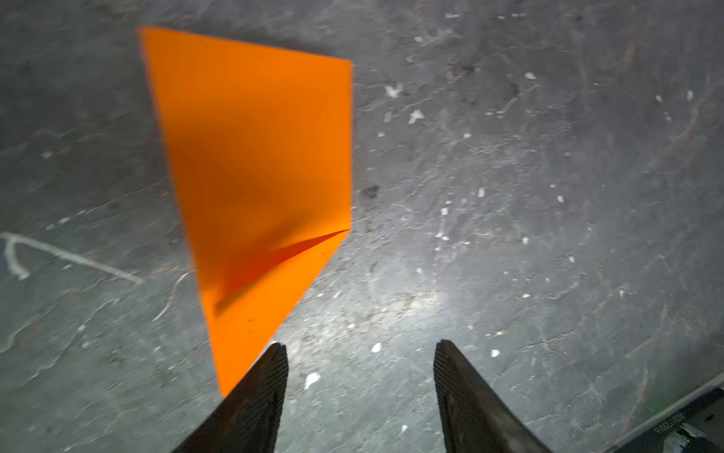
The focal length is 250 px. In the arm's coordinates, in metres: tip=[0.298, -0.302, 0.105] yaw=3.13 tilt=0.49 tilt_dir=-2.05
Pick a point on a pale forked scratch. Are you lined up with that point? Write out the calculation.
Pale forked scratch: pixel (169, 301)
Where the gripper would land: (328, 285)
Error right in the picture ≈ -0.100 m
Error up in the picture ≈ -0.002 m
Picture right, in the arm's axes = (cos(yaw), sin(yaw)) = (cos(3.13), sin(3.13)) = (-1.000, 0.012)
Picture up, in the arm's axes = (-sin(yaw), cos(yaw)) = (-0.012, -1.000)
Move = error right × picture right + error up × picture up = -0.100 × (-1.000, 0.012) + (-0.002) × (-0.012, -1.000) = (0.100, 0.001) m
New position = tip + move = (0.298, -0.302) + (0.100, 0.001) = (0.398, -0.301) m
Distance to move = √(0.100² + 0.001²) = 0.100 m
Lined up (within 0.02 m)? 0.100 ≥ 0.02, so no
